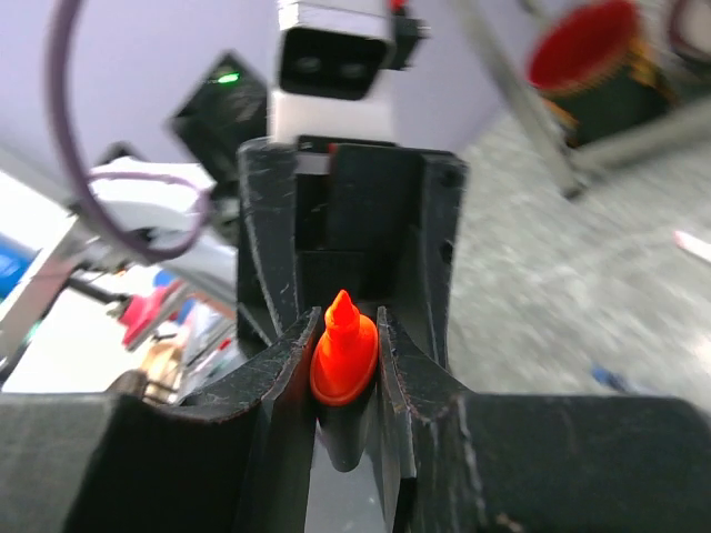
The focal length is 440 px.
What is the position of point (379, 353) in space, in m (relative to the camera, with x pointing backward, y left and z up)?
(-0.104, -0.004, -0.021)

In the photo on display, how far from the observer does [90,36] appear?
563 millimetres

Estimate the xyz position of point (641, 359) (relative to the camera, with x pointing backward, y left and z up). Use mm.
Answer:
(-345, -221, -75)

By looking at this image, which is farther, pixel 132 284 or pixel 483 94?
pixel 132 284

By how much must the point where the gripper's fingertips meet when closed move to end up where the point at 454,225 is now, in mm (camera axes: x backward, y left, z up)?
(-44, -45, 36)

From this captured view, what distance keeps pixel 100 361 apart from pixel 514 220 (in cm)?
240.7

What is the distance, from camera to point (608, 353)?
0.37 meters

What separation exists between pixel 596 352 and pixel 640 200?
0.544 feet

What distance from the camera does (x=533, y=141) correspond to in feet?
1.45

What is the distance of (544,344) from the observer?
0.41 m

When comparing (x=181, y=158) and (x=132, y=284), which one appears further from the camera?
(x=132, y=284)

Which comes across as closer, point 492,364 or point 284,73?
point 284,73

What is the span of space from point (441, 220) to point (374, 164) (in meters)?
0.04

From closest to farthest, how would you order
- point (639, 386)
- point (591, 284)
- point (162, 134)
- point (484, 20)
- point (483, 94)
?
point (639, 386)
point (484, 20)
point (591, 284)
point (162, 134)
point (483, 94)

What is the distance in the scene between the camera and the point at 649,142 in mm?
422

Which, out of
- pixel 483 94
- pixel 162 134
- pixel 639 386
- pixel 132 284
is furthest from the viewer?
pixel 132 284

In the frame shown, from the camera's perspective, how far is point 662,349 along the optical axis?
339 millimetres

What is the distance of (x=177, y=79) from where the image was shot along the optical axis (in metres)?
0.60

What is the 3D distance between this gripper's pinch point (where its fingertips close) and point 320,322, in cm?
2.3

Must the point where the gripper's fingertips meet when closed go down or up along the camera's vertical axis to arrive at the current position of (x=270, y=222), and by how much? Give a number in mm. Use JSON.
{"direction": "up", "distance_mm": 35}

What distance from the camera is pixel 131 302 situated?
4.325ft

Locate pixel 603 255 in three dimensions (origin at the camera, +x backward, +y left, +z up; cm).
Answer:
(-42.0, -23.2, 0.9)

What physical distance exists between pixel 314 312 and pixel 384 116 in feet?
0.35

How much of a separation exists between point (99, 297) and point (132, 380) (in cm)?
57.9

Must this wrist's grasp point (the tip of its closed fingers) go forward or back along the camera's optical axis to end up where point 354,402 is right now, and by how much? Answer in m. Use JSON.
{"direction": "back", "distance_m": 0.078}

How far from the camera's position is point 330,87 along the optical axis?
0.612 ft
